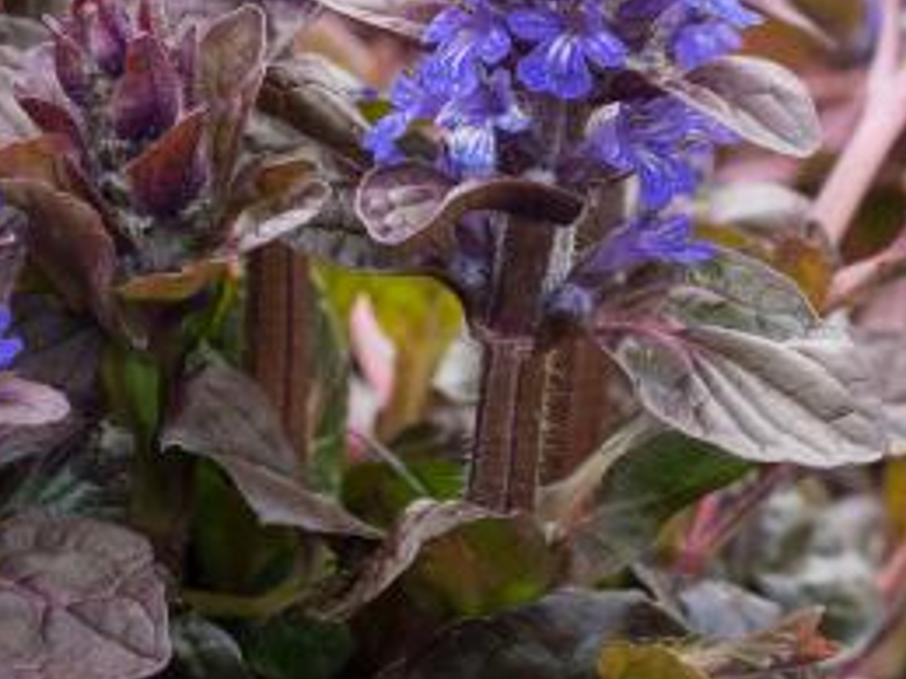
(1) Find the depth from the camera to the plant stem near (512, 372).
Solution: Approx. 0.447 m.
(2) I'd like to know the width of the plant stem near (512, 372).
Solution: Approx. 0.006 m.
